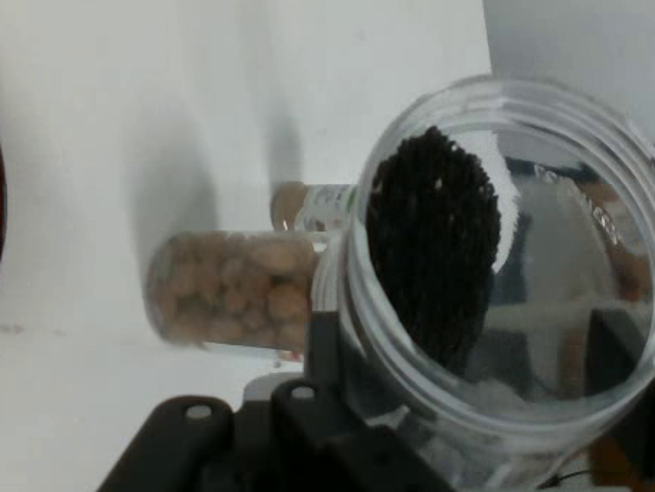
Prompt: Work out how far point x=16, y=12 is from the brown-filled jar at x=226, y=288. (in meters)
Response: About 0.152m.

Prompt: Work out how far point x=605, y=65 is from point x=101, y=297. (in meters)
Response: About 0.731m.

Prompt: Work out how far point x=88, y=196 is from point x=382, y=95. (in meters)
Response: About 0.287m.

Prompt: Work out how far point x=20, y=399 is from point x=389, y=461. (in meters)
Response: About 0.305m.

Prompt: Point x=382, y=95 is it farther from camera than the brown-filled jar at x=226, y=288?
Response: Yes.

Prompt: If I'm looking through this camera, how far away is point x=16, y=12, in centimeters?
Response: About 37.6cm.

